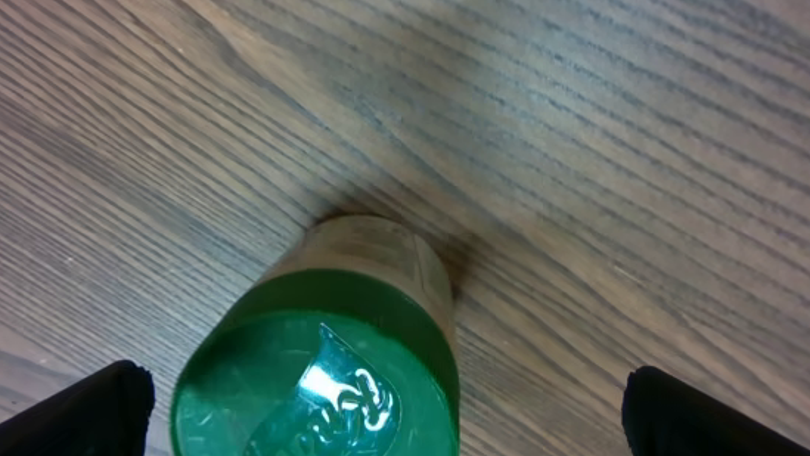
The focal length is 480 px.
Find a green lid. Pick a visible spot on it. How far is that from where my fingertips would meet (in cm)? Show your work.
Where the fingertips would meet: pixel (395, 389), depth ≈ 9.5 cm
Green lid: pixel (317, 393), depth ≈ 9.9 cm
Forward = object depth - fingertip depth = 9.9 - 9.5 = 0.4 cm
Right of the fingertips ≈ -1.6 cm
Down from the fingertips ≈ 0.2 cm
Straight-line distance = √(forward² + right² + down²) = √(0.4² + (-1.6)² + 0.2²) = 1.7 cm
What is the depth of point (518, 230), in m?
0.18
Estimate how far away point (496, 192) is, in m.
0.17
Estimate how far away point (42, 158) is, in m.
0.18
